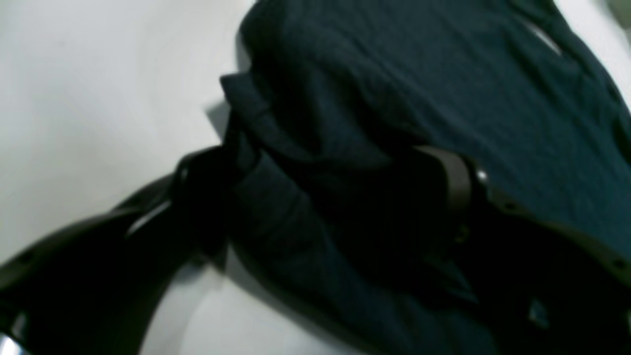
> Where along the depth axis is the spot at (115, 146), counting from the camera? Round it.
10 centimeters
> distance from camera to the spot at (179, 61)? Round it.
12 centimeters
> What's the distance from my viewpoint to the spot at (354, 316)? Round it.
10 centimeters
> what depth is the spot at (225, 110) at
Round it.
11 centimeters
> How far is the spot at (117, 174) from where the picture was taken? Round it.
10 centimeters
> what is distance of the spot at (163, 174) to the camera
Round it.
11 centimeters
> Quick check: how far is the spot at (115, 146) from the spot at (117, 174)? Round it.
1 centimeter
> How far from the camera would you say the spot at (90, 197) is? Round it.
10 centimeters
